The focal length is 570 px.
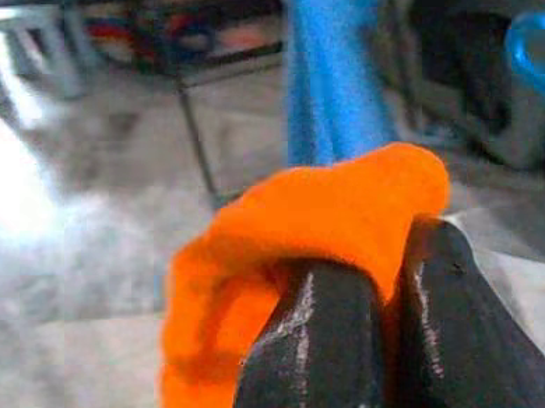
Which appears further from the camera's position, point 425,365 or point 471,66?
point 471,66

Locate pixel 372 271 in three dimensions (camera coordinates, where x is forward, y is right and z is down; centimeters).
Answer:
(7.0, 1.2, 0.8)

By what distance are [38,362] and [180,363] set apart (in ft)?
3.566

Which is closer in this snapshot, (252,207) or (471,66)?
(252,207)

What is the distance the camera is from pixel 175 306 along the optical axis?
0.340 ft

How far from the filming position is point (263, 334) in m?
0.069

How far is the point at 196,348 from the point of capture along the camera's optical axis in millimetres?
100

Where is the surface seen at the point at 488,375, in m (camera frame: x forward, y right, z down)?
(0.058, 0.023, 0.018)

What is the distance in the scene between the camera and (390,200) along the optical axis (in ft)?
0.255

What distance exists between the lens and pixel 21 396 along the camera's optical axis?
3.362 feet

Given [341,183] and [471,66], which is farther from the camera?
[471,66]

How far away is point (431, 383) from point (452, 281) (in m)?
0.013

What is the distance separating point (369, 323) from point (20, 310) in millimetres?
1250

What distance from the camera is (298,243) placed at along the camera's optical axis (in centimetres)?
7.4

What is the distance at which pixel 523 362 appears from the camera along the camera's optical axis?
0.060m

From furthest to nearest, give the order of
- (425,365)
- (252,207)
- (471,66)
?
(471,66) > (252,207) > (425,365)

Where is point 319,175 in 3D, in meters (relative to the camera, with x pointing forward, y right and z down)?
(0.082, 0.007, -0.004)

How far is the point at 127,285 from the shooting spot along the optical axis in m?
1.209

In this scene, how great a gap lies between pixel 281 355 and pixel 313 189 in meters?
0.025

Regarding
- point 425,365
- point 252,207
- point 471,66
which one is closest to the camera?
point 425,365

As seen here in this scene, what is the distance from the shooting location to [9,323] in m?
1.167

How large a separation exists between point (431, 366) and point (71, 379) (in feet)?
3.563

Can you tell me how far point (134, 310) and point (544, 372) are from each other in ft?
3.764
